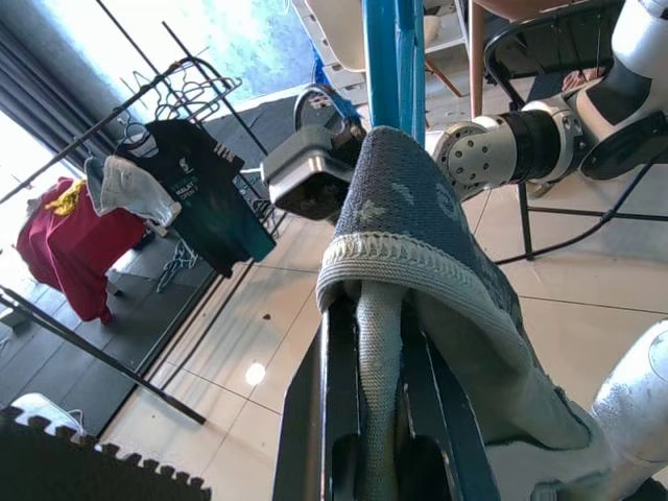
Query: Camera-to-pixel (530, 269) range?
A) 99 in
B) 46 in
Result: B
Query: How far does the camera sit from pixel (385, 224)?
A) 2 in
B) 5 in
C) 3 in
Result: C
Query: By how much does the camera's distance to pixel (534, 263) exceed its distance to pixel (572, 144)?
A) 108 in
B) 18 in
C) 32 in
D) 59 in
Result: C
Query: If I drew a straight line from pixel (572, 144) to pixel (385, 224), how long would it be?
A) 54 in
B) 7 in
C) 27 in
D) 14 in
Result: D
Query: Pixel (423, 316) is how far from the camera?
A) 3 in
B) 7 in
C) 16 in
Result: A
